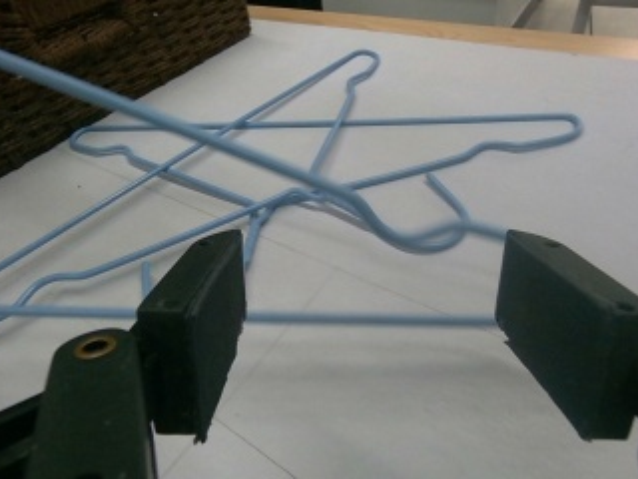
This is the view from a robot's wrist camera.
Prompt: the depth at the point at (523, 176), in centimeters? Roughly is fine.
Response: approx. 26 centimeters

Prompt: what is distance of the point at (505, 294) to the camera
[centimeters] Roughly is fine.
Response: approx. 10 centimeters

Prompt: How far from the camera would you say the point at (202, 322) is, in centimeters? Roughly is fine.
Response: approx. 7 centimeters

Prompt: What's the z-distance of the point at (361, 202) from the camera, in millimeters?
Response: approx. 252 millimeters

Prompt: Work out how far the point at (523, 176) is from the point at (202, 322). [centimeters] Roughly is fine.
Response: approx. 24 centimeters

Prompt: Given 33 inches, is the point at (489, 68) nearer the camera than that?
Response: yes

